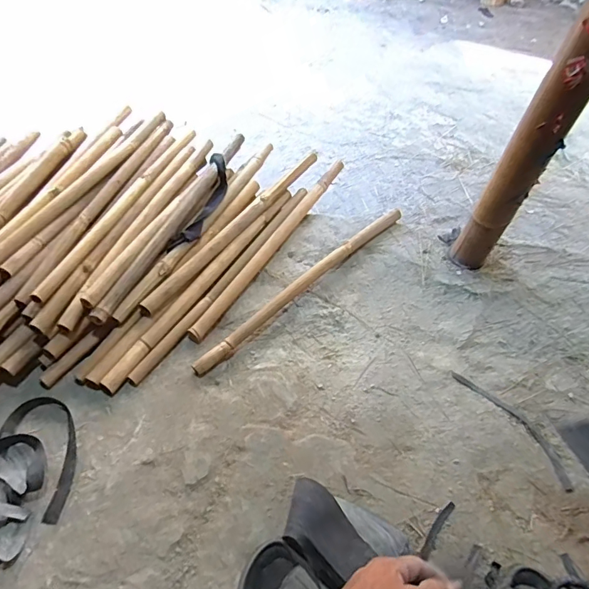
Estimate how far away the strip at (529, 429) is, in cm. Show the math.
Opposite edges: (453, 371), (572, 491)
True span ≈ 31.6 cm
Span in the image = √((572 - 453)² + (491 - 371)²) = 169 px
Focal length ≈ 440 px
Distance from the camera = focal length · true span / span in the image = 440 · 31.6 / 169 = 82.3 cm
